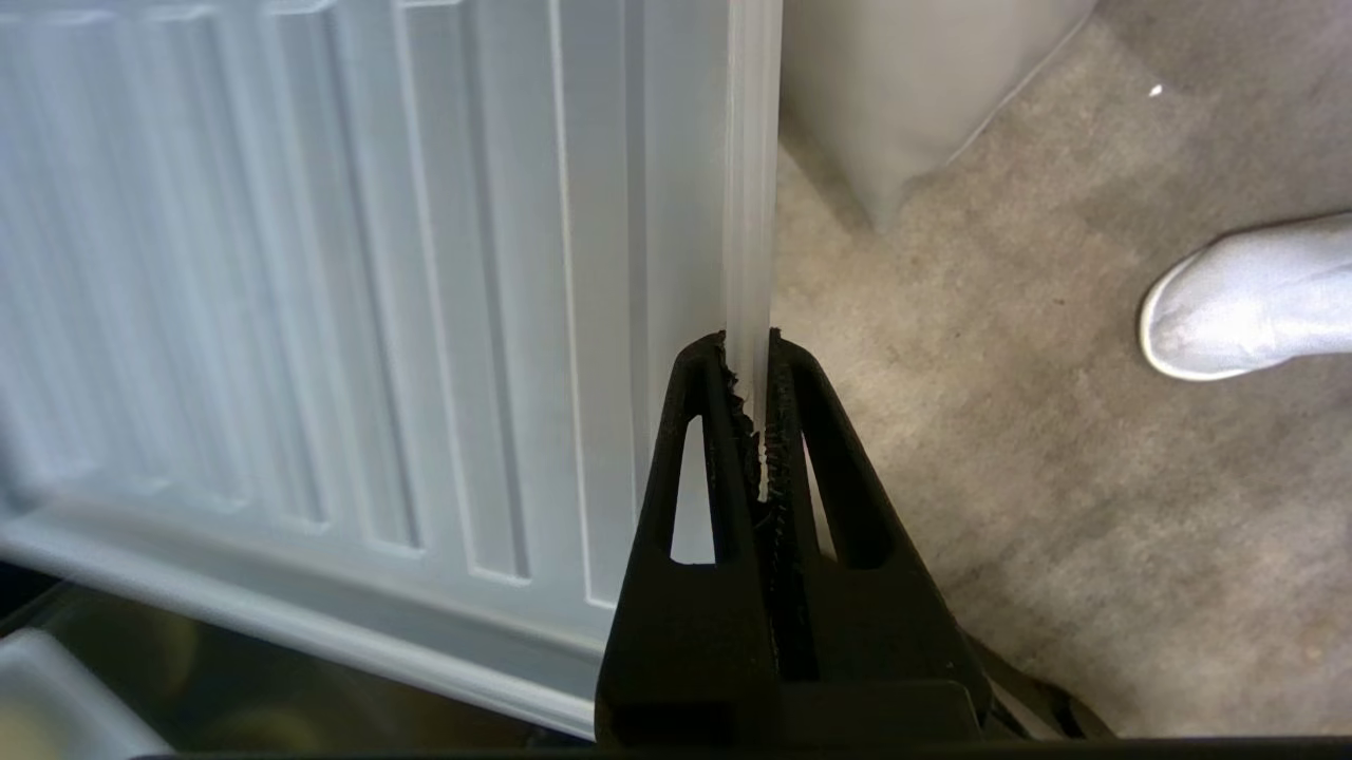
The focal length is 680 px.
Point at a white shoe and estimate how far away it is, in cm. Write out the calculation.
Position in the image: (1246, 309)
Edges: (1237, 234), (1264, 367)
Apparent size = √((1264 - 1237)² + (367 - 234)²) = 136 px
Physical size ≈ 10.9 cm
Depth = focal length × physical size / apparent size = 680 × 10.9 / 136 = 54.5 cm
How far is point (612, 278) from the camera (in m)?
0.165
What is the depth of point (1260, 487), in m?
0.596
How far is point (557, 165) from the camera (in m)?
0.161
